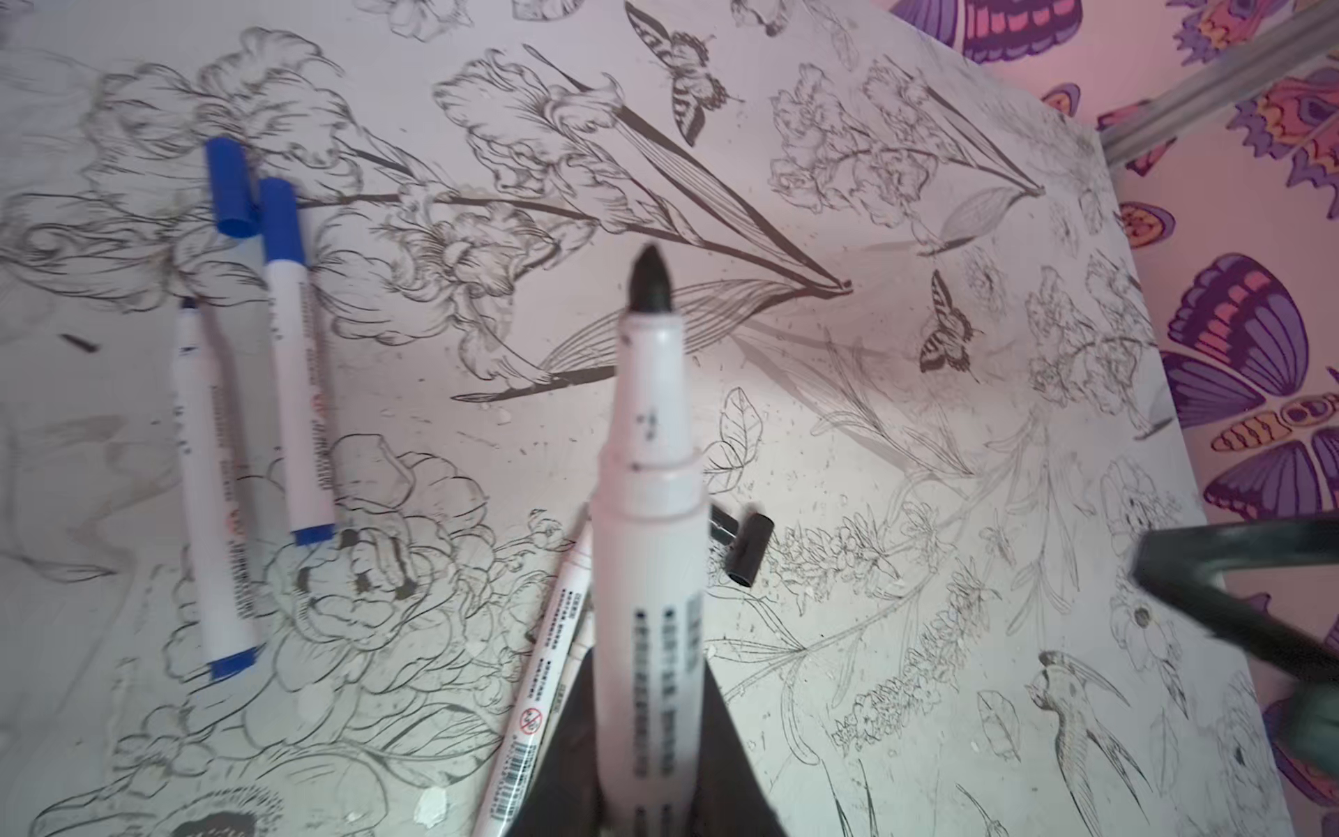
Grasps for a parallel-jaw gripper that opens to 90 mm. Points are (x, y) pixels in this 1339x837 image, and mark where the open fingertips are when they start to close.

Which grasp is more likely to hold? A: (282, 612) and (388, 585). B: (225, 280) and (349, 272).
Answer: B

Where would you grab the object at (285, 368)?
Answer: [[241, 342], [348, 330]]

